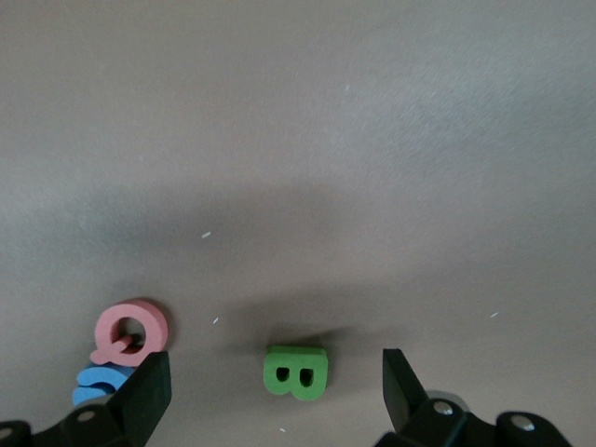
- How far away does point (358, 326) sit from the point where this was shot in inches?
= 7.1
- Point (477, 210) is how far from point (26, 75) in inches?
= 8.6
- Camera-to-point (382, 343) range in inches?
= 7.1
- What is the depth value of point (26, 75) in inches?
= 6.4
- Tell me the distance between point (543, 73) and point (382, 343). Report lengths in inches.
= 5.8
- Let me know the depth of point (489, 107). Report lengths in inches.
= 6.5
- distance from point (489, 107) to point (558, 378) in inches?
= 5.6
